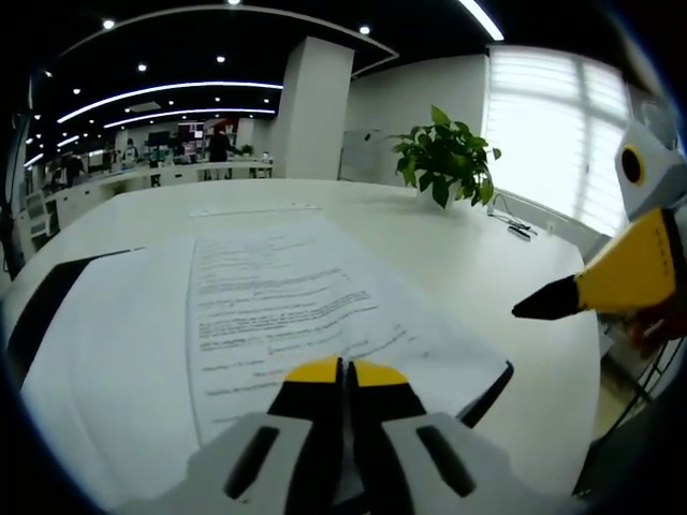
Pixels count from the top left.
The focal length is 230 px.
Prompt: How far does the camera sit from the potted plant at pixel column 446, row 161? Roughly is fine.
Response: About 0.61 m.

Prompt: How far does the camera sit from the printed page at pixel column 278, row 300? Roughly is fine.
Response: About 0.16 m.

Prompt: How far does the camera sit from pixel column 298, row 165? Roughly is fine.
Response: About 2.60 m.

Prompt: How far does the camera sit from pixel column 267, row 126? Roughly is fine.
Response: About 5.79 m.

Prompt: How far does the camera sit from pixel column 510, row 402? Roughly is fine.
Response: About 0.10 m.

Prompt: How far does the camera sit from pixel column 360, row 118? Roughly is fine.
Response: About 3.37 m.

